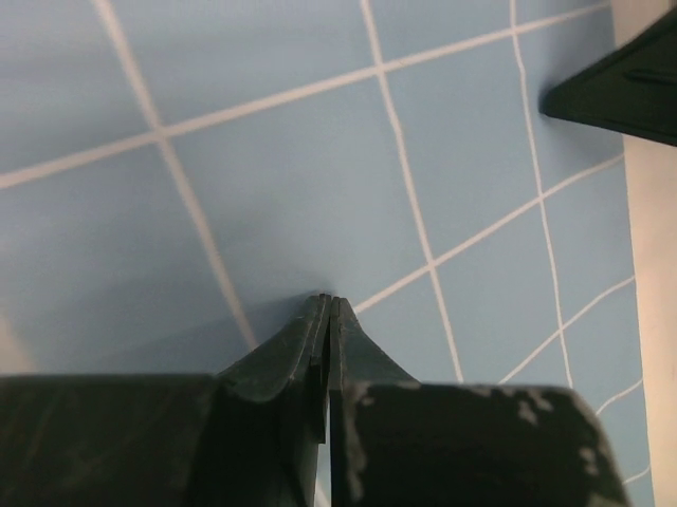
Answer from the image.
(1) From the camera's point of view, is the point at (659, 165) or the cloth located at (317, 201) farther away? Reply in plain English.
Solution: Between the cloth located at (317, 201) and the point at (659, 165), the more distant from the lens is the point at (659, 165).
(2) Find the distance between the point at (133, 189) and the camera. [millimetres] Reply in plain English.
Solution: Seen from the camera, the point at (133, 189) lies at a depth of 119 mm.
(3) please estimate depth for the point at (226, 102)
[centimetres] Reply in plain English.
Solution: From the viewpoint of this photo, the point at (226, 102) is 12.9 cm away.
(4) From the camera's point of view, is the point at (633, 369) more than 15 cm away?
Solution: Yes.
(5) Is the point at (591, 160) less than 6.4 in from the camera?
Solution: No.
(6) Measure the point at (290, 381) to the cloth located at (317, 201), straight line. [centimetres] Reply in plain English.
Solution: The direct distance between the point at (290, 381) and the cloth located at (317, 201) works out to 8.8 cm.
